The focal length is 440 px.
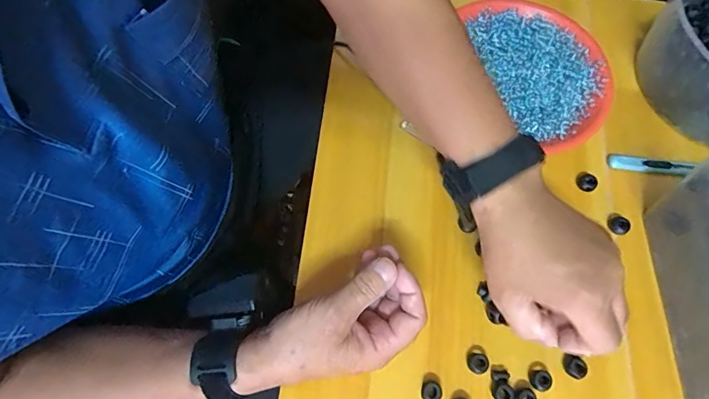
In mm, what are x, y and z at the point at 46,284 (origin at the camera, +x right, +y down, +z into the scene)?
(-193, 54, 271)

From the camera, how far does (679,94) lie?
1.568 ft

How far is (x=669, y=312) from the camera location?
15.79 inches

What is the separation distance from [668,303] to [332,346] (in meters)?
0.311

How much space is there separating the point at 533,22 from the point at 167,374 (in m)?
0.501

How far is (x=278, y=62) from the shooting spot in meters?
0.526

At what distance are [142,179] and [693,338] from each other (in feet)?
1.518

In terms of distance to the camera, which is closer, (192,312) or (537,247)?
(537,247)

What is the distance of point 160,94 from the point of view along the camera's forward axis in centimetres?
30.3

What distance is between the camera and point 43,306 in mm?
274

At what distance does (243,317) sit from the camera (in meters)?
0.350

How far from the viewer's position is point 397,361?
1.267ft

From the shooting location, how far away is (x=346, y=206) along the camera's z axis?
1.418ft

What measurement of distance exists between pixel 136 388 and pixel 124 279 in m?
0.080

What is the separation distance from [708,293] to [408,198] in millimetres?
258

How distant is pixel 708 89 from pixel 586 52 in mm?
124

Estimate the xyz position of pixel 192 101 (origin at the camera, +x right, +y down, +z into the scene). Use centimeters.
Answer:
(-12.6, -7.6, 33.9)

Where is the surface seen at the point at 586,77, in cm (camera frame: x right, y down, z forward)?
(24.4, -12.8, 47.0)

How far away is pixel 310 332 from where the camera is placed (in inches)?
12.33

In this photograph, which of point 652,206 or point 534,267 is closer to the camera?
point 534,267

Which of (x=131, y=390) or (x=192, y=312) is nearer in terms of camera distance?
(x=131, y=390)

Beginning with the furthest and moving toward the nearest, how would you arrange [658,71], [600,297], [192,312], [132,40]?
[658,71] > [192,312] > [600,297] > [132,40]

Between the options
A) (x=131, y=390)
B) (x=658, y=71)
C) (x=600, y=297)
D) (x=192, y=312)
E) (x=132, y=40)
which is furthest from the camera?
(x=658, y=71)
